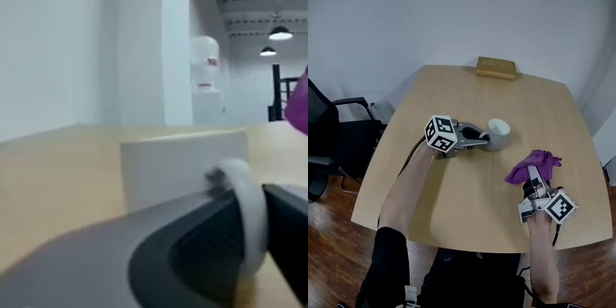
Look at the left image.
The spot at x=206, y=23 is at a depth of 110.3 inches.
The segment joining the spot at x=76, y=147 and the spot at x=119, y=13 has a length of 30.8 inches.
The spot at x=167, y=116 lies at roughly 41.1 inches from the camera.
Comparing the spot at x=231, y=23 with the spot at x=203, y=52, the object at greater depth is the spot at x=231, y=23.
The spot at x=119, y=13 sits 37.6 inches from the camera.
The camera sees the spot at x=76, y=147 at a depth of 21.4 inches.
